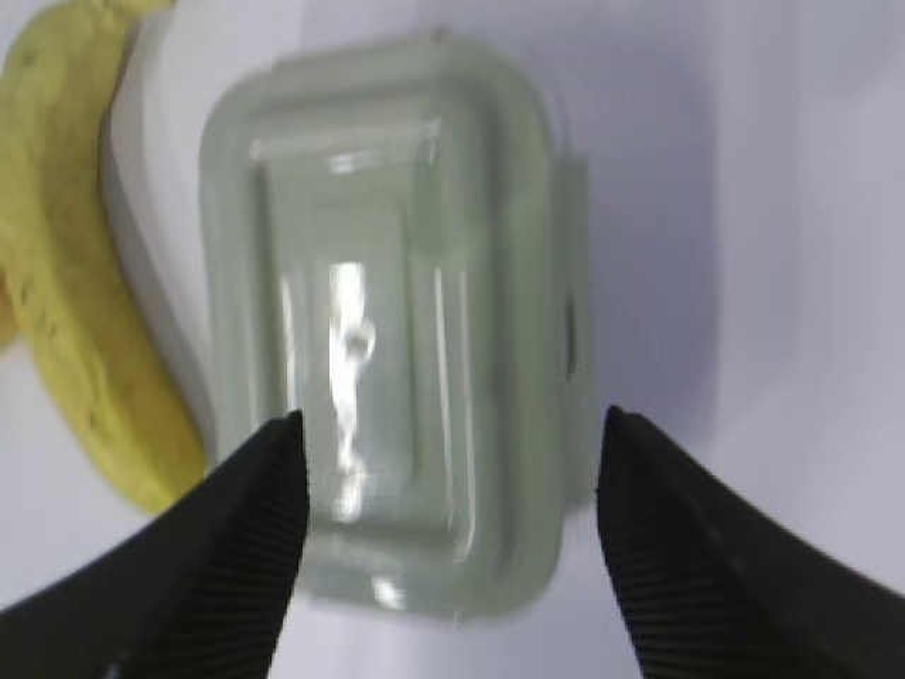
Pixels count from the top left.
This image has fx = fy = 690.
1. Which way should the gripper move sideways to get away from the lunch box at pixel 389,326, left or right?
right
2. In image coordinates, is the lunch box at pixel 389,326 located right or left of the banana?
right
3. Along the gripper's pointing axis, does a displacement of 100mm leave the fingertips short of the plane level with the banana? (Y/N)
Y
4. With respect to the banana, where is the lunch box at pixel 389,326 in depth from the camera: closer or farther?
closer
